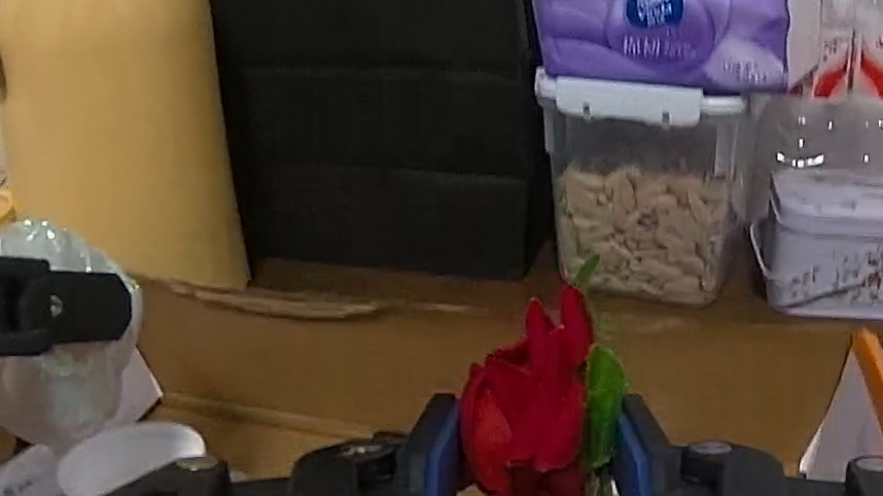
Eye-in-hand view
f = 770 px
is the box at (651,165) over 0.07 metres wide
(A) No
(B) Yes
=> B
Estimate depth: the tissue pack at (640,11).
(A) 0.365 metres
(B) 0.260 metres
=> A
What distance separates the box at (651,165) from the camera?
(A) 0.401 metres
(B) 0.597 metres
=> A
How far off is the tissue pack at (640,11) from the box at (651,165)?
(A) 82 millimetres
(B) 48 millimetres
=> A
